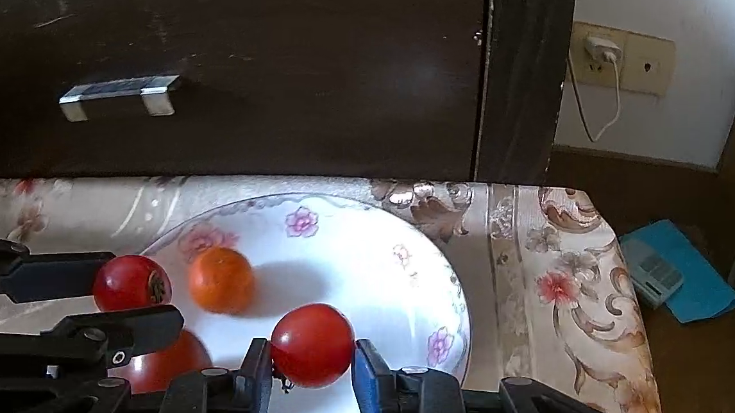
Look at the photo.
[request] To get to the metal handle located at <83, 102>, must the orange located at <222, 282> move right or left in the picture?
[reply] Left
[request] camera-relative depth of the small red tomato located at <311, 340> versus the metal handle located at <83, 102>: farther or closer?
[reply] Closer
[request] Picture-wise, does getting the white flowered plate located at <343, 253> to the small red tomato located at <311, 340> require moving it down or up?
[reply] Down
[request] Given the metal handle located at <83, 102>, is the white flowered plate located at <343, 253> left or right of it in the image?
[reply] Right
